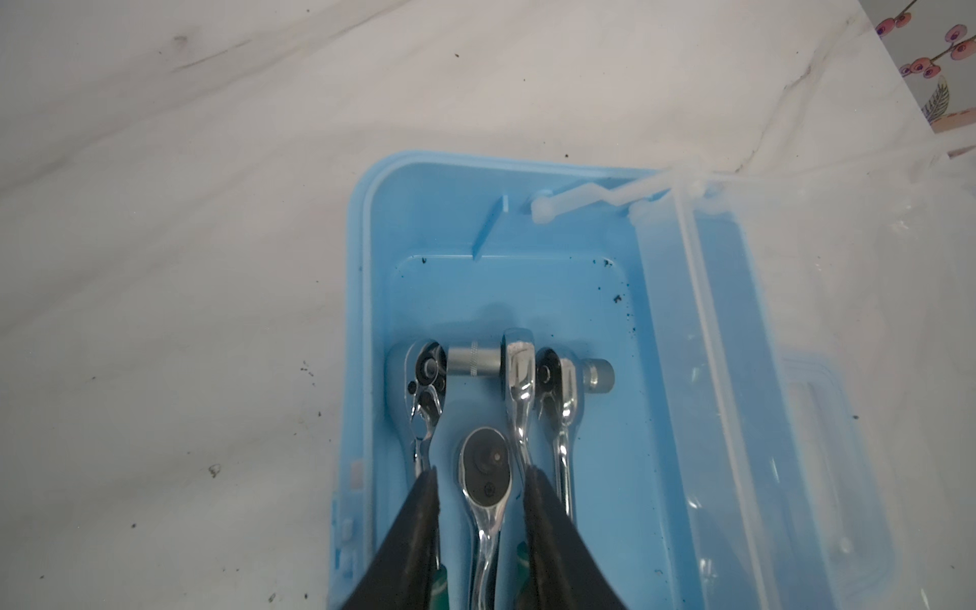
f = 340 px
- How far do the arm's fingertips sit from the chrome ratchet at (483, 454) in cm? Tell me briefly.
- About 5.8 cm from the chrome ratchet at (483, 454).
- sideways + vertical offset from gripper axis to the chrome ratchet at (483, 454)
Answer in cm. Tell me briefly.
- You'd move 0.1 cm to the right and 3.7 cm down.
